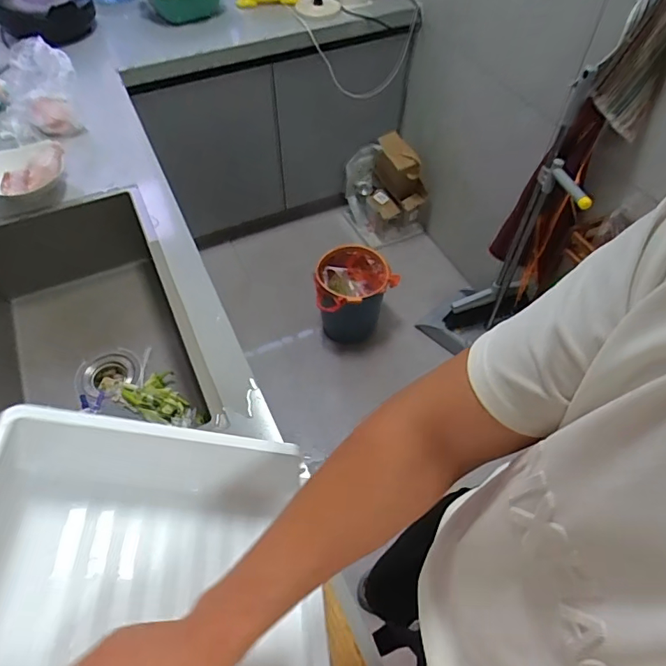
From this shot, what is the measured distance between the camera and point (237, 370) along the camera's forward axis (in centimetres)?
94.1

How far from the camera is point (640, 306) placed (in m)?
0.27

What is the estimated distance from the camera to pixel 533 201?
1.49m

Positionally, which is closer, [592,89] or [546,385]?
[546,385]

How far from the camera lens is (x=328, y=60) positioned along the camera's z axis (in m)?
1.80

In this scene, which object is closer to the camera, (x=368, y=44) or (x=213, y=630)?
(x=213, y=630)

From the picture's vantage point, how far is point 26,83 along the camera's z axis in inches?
50.68

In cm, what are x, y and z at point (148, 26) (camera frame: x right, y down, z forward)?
(-66.9, -111.2, 179.4)

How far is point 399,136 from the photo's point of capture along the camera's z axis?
80.12 inches

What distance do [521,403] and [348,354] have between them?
1527mm

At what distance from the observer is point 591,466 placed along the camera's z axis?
278mm

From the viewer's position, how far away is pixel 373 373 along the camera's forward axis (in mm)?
1872

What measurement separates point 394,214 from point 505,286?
2.251ft

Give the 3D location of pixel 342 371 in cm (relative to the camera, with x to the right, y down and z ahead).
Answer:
(3.6, 14.4, 185.9)

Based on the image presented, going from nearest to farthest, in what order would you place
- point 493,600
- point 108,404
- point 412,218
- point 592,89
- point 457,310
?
point 493,600 < point 108,404 < point 592,89 < point 457,310 < point 412,218

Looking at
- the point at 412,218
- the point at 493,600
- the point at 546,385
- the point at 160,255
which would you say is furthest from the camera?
the point at 412,218

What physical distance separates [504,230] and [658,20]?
0.67 meters

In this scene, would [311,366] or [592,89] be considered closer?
[592,89]

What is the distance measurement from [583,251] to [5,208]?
143.6 cm

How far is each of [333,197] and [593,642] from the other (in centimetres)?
219.0

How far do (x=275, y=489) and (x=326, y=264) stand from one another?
1238 millimetres

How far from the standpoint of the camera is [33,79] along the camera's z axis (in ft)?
4.18

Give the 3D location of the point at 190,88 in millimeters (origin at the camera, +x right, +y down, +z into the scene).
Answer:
(-493, -849, 1718)
